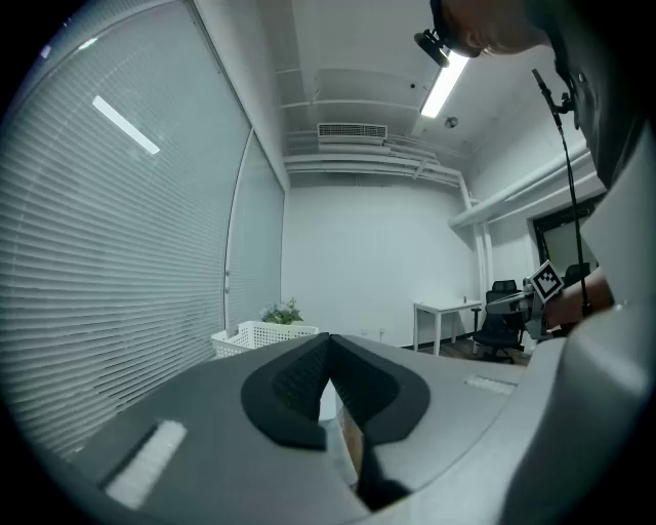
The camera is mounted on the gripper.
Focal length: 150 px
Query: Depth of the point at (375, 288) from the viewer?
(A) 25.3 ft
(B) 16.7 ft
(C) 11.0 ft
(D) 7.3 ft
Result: (D) 7.3 ft
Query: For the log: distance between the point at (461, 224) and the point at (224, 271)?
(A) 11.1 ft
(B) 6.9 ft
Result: (A) 11.1 ft
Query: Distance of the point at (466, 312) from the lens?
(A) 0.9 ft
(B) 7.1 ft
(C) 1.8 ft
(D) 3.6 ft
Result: (B) 7.1 ft
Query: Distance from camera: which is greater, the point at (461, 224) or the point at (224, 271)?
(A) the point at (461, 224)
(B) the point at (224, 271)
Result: (A) the point at (461, 224)
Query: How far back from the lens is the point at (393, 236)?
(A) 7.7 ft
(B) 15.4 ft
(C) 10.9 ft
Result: (A) 7.7 ft
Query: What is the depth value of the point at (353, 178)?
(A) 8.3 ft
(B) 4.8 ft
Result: (A) 8.3 ft
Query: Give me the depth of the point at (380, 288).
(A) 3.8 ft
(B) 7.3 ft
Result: (B) 7.3 ft
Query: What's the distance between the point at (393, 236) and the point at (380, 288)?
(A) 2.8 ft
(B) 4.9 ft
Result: (A) 2.8 ft
